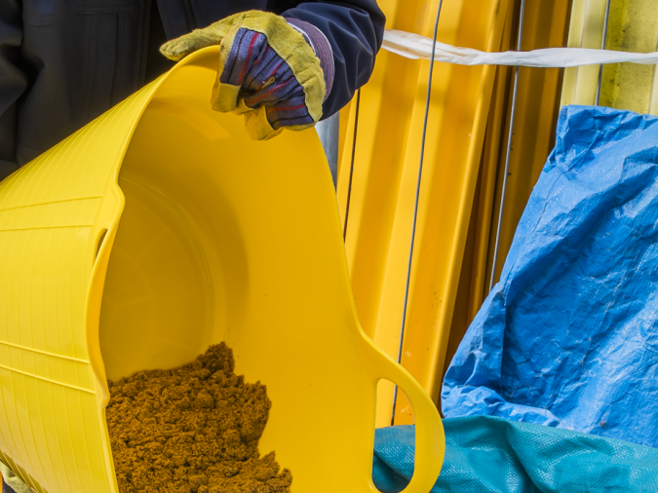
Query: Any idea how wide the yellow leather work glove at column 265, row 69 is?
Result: Roughly 11.6 cm
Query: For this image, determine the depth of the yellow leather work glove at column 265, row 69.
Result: Roughly 77.0 cm
